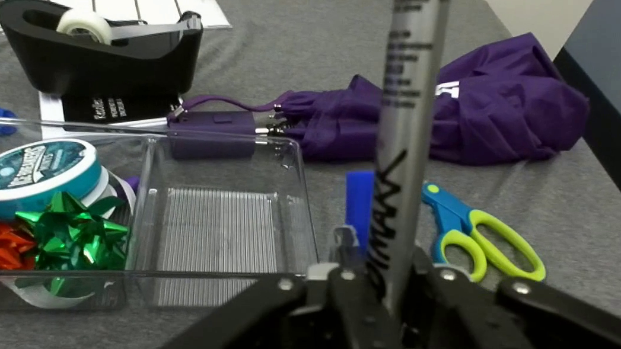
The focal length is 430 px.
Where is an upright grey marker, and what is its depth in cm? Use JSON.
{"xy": [410, 108], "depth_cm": 11.6}
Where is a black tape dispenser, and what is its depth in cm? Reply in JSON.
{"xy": [102, 60], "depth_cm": 36.8}
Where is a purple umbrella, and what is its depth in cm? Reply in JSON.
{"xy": [500, 119], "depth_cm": 41.6}
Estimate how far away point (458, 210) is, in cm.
38.8
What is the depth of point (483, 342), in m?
0.091
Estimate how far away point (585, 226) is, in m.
0.416
